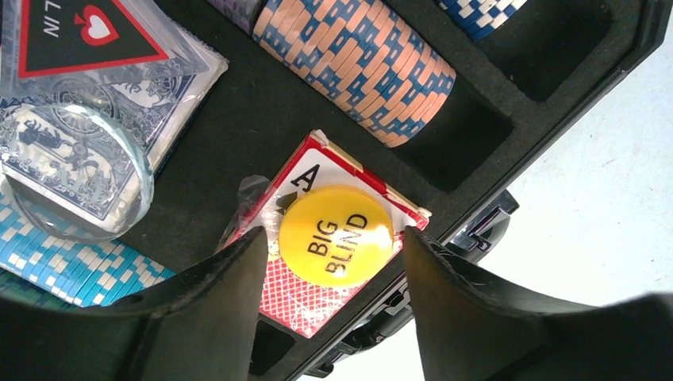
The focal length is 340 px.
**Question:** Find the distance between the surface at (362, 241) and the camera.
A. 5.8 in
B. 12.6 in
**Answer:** A.

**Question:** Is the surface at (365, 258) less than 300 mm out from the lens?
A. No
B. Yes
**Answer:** B.

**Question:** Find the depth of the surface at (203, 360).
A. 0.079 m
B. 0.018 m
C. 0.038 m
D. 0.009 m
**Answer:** A.

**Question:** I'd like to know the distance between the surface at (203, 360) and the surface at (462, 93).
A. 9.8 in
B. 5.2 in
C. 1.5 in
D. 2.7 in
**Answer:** B.

